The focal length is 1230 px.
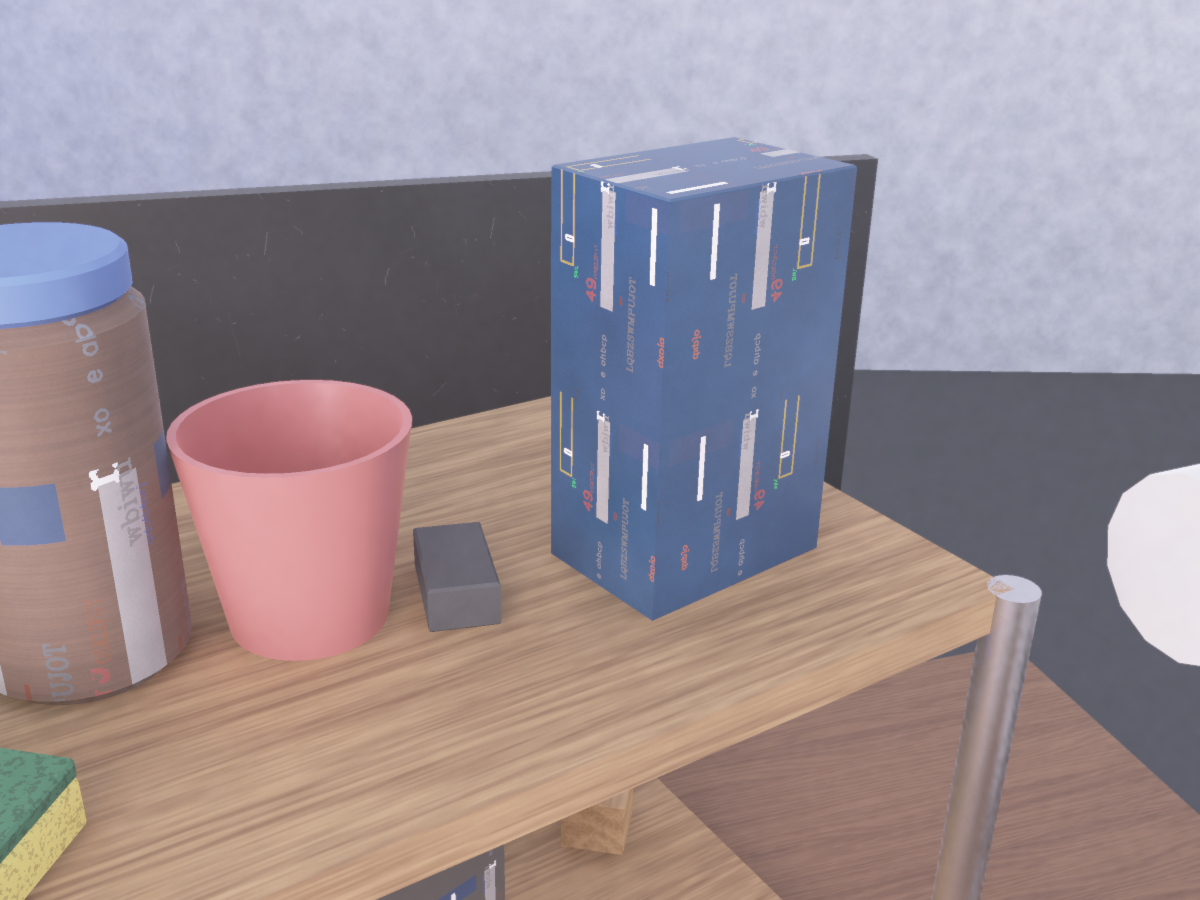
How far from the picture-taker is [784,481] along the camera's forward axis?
48.3 centimetres

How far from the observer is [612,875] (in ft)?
2.273

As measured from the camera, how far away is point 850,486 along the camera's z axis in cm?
288.7

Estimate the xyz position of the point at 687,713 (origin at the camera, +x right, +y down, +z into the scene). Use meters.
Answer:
(0.029, 0.088, 0.412)

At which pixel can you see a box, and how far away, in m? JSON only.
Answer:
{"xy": [693, 362], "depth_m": 0.426}

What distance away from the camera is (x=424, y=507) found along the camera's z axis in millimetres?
541

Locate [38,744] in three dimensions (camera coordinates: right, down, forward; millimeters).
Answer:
(-179, 94, 391)

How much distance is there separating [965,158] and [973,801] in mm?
3059

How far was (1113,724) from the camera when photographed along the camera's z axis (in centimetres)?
209.0

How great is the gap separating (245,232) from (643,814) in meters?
0.513

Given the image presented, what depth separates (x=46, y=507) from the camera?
373mm

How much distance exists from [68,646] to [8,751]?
0.049 meters

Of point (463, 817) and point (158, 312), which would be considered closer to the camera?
point (463, 817)

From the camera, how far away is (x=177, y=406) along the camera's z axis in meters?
0.957

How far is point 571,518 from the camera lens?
0.486m

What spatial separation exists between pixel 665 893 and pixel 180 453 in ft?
1.338

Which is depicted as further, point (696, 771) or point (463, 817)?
point (696, 771)

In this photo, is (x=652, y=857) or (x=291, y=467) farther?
(x=652, y=857)
